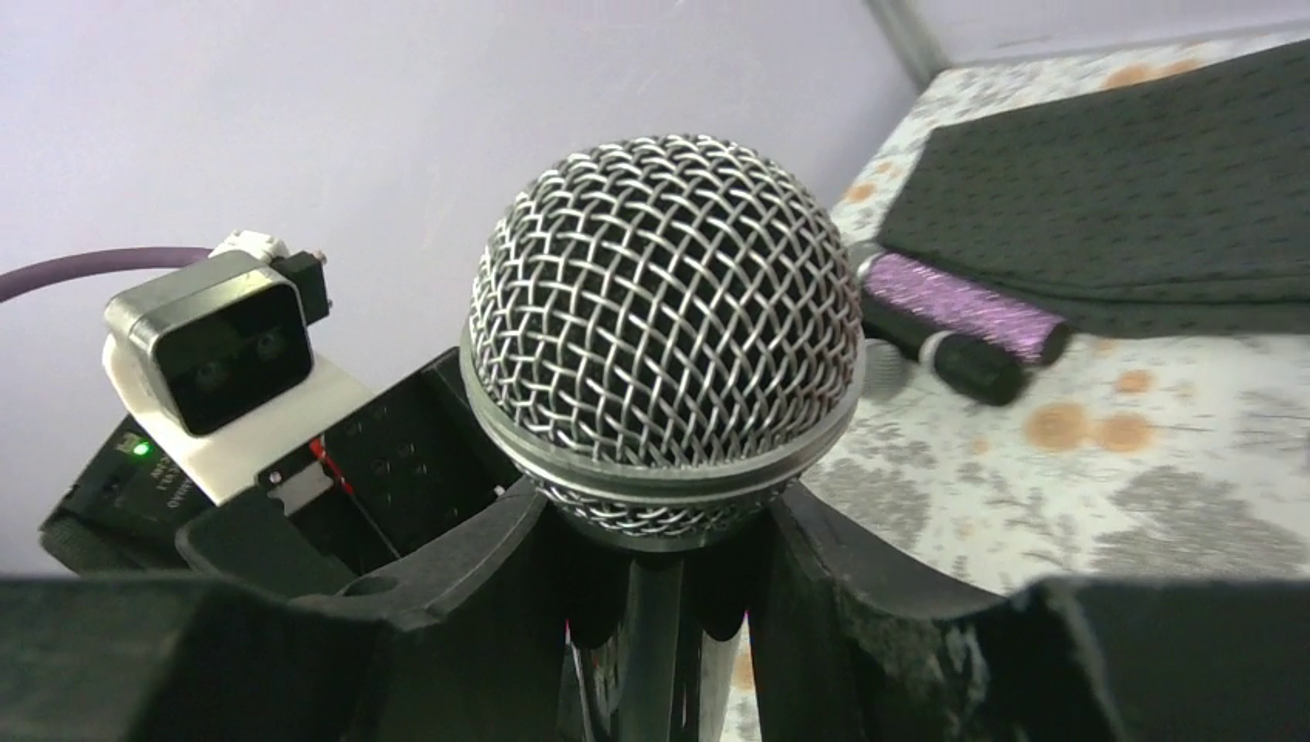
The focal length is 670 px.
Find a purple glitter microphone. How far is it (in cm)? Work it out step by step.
Location: (912, 286)
Edges: (946, 328), (965, 280)
Apparent span = √((965 - 946)² + (328 - 280)²) = 52 px
Real span ≈ 4.2 cm
Distance from the camera = focal length × real span / apparent span = 670 × 4.2 / 52 = 54.1 cm
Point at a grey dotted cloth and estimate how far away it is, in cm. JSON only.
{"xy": [1111, 201], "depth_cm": 51.1}
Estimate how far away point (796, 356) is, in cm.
7.9
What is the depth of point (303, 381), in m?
0.21
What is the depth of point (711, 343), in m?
0.08
